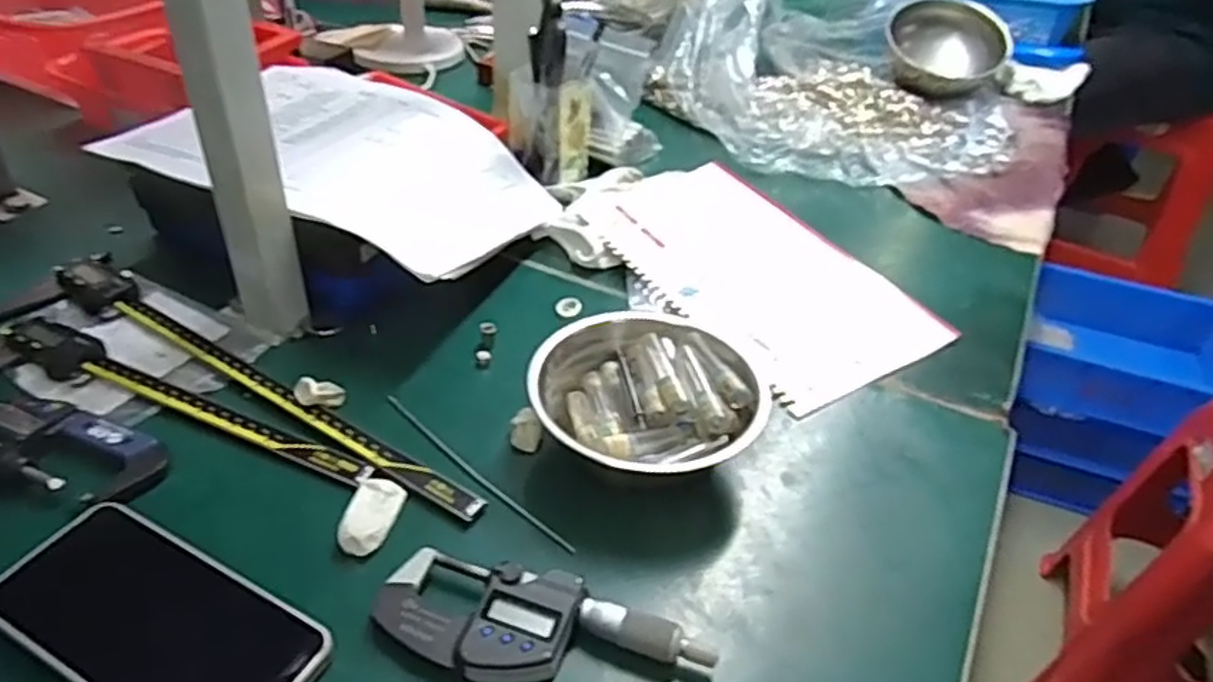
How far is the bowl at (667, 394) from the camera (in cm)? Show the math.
Endpoints: (527, 396), (772, 396)
Physical size ≈ 13.6 cm
Size in the image = 772 - 527 = 245 px
Focal length ≈ 810 px
Distance = focal length * physical size / size in the image = 810 * 13.6 / 245 = 45.0 cm
